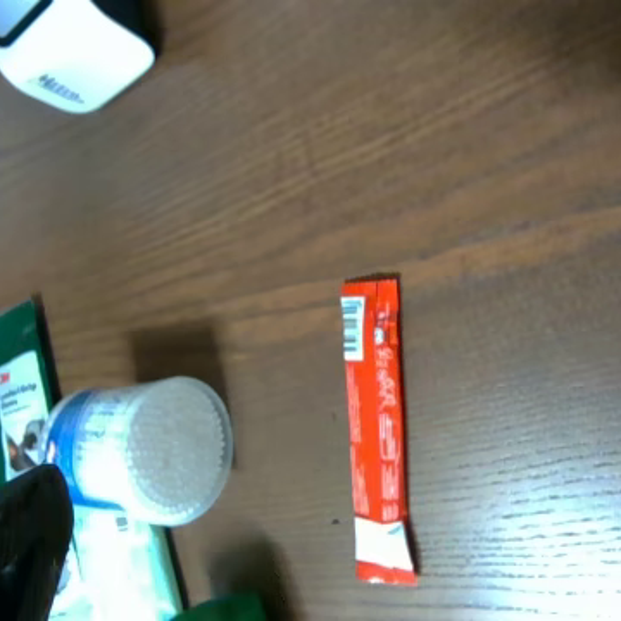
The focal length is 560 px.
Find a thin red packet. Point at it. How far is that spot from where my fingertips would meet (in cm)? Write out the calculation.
Where the fingertips would meet: pixel (342, 513), depth ~ 9.5 cm
Thin red packet: pixel (370, 295), depth ~ 28.8 cm
Forward = object depth - fingertip depth = 28.8 - 9.5 = 19.3 cm
Right of the fingertips ~ 1.4 cm
Down from the fingertips ~ -4.1 cm
Straight-line distance = sqrt(forward**2 + right**2 + down**2) = sqrt(19.3**2 + 1.4**2 + (-4.1)**2) = 19.8 cm
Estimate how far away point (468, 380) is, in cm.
27.0
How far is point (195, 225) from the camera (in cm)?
35.4
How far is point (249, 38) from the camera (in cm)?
32.7
